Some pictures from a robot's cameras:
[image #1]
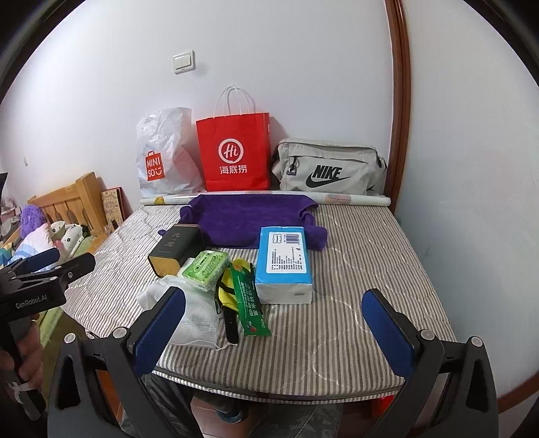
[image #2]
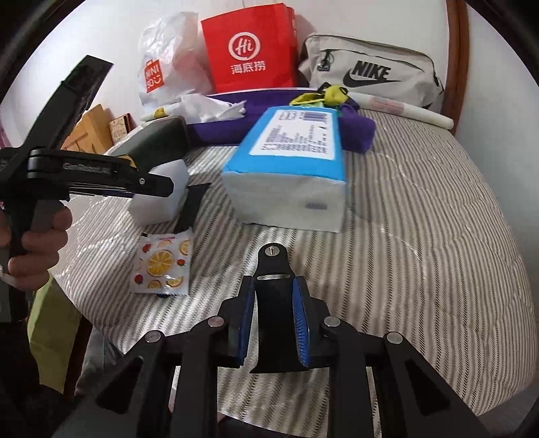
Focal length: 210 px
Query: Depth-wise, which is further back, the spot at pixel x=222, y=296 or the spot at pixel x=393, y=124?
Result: the spot at pixel x=393, y=124
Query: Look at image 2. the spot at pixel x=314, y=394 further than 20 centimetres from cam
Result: no
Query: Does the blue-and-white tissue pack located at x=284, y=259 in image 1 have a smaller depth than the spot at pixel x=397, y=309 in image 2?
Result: no
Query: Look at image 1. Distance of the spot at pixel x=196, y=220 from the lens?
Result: 56.9 centimetres
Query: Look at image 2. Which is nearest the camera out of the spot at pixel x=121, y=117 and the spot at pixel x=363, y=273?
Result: the spot at pixel x=363, y=273
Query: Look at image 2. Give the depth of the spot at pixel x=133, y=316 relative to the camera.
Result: 13.5 centimetres
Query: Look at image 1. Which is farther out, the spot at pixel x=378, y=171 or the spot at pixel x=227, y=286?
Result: the spot at pixel x=378, y=171
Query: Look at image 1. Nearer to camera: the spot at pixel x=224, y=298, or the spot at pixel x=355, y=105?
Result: the spot at pixel x=224, y=298
